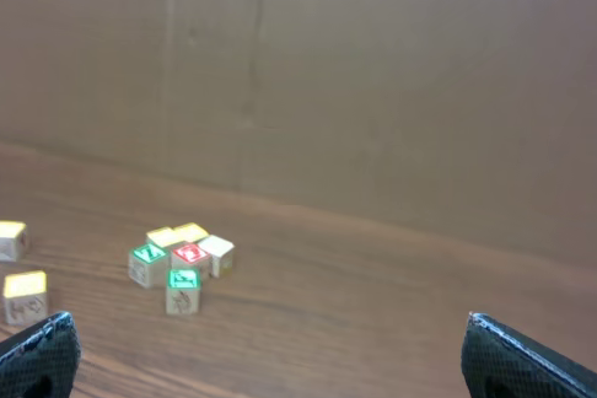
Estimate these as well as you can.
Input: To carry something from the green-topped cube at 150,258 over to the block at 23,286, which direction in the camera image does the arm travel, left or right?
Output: left
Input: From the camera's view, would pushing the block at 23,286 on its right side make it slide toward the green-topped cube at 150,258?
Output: no
